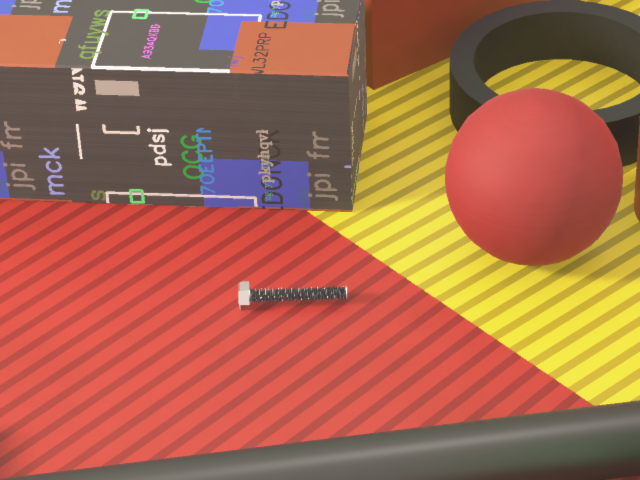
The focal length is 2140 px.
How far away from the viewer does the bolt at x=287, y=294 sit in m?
0.798 m

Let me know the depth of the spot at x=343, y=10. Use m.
0.842 m

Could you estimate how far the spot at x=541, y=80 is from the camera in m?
0.917 m

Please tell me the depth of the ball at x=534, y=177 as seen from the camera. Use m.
0.771 m

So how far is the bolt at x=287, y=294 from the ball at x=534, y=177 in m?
0.103 m

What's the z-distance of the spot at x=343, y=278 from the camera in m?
0.813 m

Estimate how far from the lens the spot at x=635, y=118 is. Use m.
0.853 m

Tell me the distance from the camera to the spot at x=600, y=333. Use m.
0.783 m

